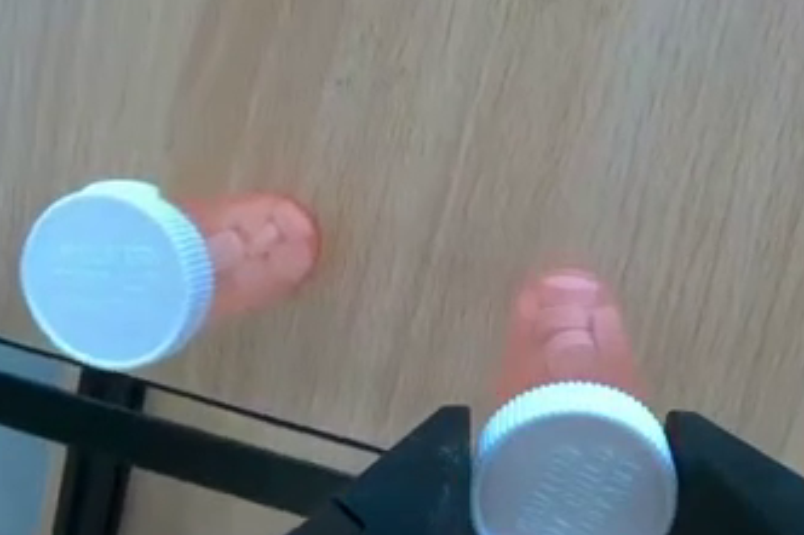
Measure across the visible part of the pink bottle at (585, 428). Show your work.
Actual span ~ 2.1 cm
Edge pixels: (483, 428), (659, 428)
Apparent span = 659 - 483 = 176 px
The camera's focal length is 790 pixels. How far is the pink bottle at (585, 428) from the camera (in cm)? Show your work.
Depth = focal length * actual span / apparent span = 790 * 2.1 / 176 = 9.4 cm
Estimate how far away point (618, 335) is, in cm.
16.4
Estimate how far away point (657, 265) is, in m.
0.164
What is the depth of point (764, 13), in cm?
15.5
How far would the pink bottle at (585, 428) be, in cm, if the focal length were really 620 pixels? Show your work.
Depth = focal length * actual span / apparent span = 620 * 2.1 / 176 = 7.4 cm
